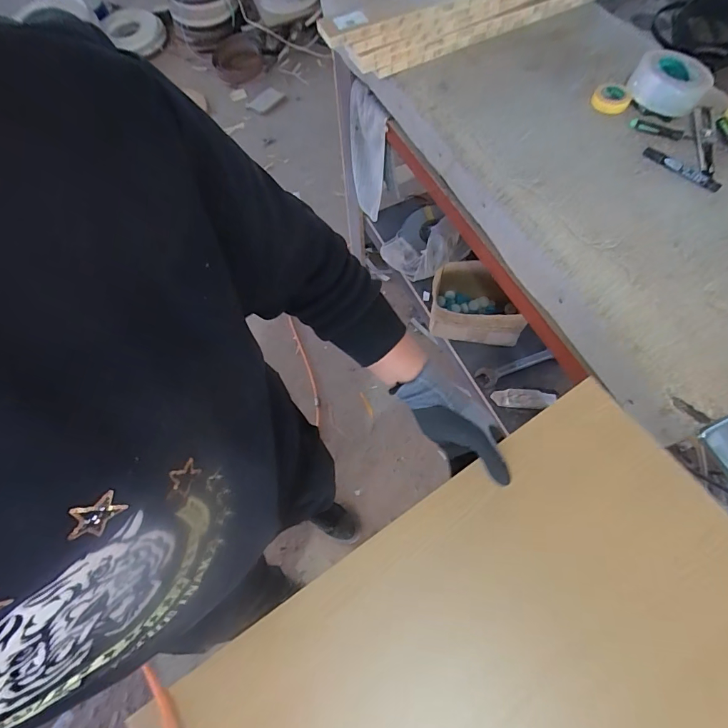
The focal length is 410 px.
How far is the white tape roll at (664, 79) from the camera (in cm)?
73.6
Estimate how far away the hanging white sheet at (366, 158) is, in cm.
115.1
